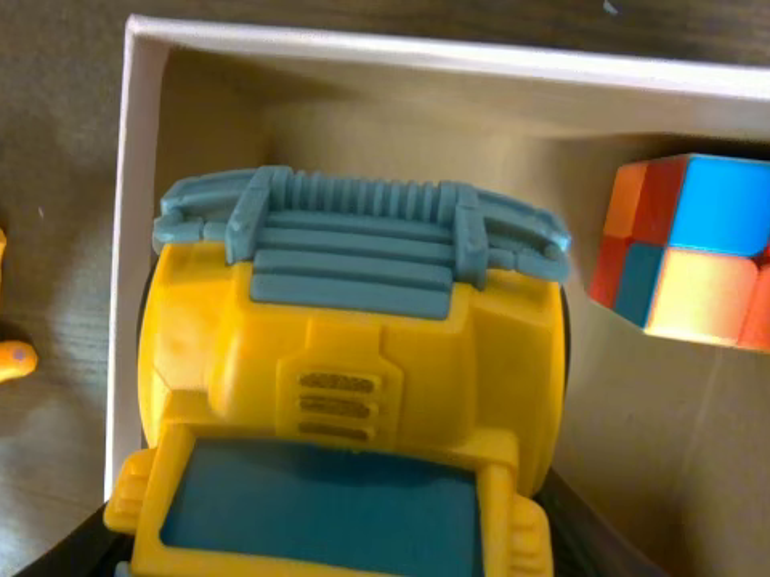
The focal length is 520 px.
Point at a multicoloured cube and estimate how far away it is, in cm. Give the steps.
Position in the image: (717, 273)
Edges: (712, 342), (734, 159)
Apparent span = sqrt((734 - 712)^2 + (342 - 159)^2) = 184 px
Real span ≈ 5.0 cm
Distance from the camera = focal length * real span / apparent span = 520 * 5.0 / 184 = 14.1 cm
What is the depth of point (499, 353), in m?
0.065
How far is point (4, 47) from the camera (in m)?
0.224
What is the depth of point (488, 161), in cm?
19.6
